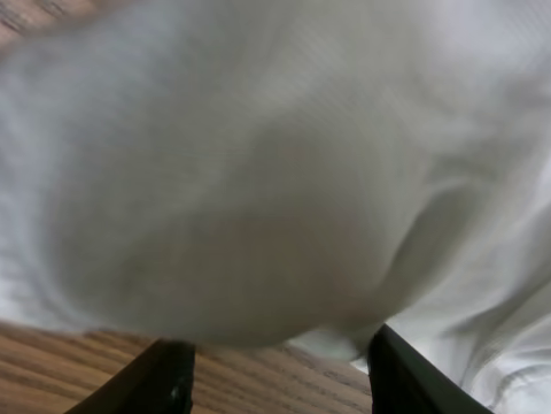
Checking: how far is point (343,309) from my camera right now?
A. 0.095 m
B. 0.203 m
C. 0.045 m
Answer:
A. 0.095 m
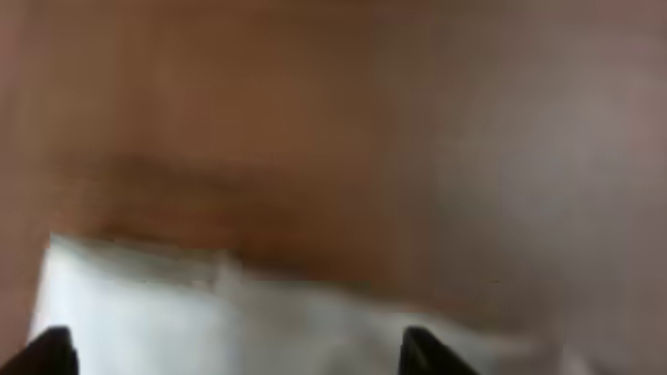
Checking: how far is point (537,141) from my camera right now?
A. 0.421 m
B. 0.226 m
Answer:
B. 0.226 m
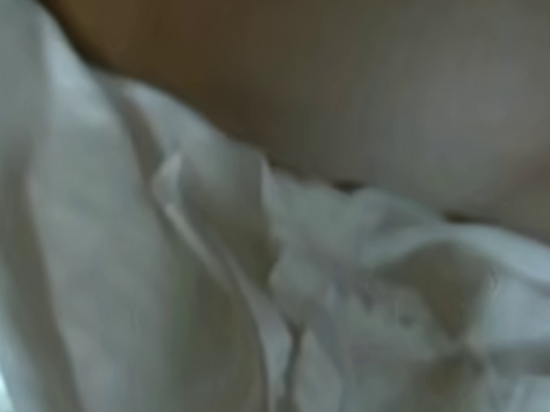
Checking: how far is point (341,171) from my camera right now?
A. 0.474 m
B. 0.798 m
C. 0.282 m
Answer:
C. 0.282 m
